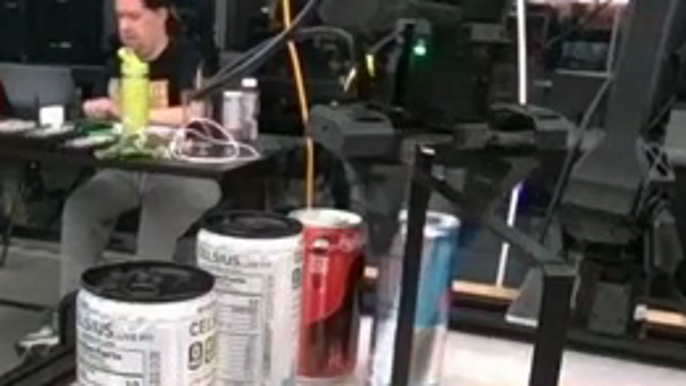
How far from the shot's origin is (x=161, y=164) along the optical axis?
2128 mm

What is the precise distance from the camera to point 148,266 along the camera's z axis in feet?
1.166

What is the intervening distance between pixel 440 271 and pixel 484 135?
9.7cm

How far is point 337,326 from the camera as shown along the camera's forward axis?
63.1 centimetres

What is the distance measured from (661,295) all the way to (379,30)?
50.8cm

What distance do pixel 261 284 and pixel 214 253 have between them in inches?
1.16

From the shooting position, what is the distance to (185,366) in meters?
0.325

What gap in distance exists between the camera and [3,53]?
3.482 meters

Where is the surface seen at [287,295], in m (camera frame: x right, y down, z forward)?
(-0.030, 0.054, 0.440)

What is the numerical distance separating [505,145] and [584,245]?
239 millimetres

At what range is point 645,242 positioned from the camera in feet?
2.383

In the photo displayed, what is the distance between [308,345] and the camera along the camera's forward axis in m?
0.630

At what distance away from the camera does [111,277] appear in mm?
337

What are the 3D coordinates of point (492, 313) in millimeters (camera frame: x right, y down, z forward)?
(137, 114, 806)

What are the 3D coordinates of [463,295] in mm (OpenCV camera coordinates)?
(118, 104, 865)

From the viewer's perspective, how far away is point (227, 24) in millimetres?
3604
